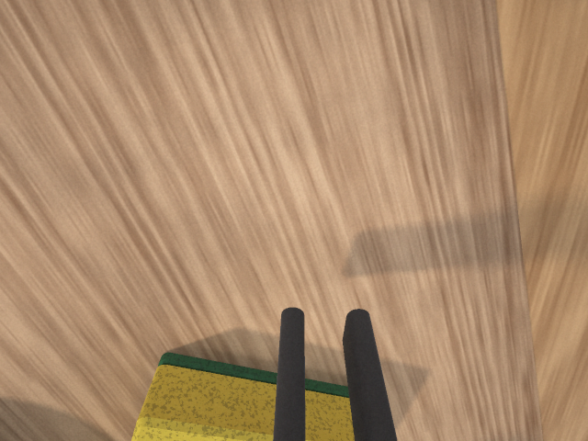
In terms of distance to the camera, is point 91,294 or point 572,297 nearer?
point 91,294

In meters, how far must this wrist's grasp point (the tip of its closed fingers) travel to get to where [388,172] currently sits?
0.06

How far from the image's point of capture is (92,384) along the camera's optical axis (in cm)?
13.8

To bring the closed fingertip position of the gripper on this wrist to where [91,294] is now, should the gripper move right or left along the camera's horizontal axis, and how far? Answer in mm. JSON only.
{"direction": "left", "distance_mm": 90}

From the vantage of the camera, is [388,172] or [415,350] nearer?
[388,172]

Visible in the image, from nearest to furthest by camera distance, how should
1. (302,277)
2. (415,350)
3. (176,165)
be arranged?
(176,165)
(302,277)
(415,350)

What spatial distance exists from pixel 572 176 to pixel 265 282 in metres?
0.14

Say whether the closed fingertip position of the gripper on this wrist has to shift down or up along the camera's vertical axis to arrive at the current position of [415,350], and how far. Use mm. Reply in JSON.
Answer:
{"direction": "down", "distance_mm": 28}

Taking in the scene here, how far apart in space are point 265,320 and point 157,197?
68mm

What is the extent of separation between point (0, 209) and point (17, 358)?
6.5 centimetres

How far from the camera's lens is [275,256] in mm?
129

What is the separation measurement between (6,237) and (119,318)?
4.9cm

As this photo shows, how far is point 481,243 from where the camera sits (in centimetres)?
13.9

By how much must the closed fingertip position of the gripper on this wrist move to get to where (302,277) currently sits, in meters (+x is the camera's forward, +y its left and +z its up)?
(0.029, 0.006, 0.011)

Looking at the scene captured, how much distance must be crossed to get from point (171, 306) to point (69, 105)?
0.08 meters

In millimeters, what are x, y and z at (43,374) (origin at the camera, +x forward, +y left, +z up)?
(134, 106, -65)

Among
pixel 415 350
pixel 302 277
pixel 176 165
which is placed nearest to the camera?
pixel 176 165

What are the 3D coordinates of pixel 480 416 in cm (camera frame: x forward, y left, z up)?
(17.6, -10.4, -10.9)

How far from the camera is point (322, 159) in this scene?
0.387 feet

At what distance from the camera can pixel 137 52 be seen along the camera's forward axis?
10.0 cm

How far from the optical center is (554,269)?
0.15 m

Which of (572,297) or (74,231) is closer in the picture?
(74,231)

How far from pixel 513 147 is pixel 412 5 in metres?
0.07

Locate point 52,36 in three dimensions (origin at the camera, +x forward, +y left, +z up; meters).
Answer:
(0.096, 0.073, 0.056)

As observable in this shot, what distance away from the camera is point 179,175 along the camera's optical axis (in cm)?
11.4

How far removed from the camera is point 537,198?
0.14 metres

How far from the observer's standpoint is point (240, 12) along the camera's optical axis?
100 millimetres
